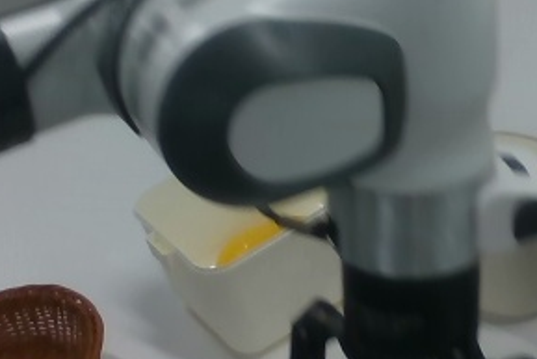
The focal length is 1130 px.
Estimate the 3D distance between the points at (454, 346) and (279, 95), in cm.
19.2
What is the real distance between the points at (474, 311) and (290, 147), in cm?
16.8
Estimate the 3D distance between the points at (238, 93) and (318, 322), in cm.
22.2
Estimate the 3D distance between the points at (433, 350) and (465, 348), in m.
0.021
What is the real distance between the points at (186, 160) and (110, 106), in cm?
11.2
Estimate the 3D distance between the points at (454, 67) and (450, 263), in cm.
10.3
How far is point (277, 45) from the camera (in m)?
0.472
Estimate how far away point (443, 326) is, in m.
0.578
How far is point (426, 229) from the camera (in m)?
0.544
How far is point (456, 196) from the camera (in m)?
0.541
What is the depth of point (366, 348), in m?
0.592
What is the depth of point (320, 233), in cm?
57.5
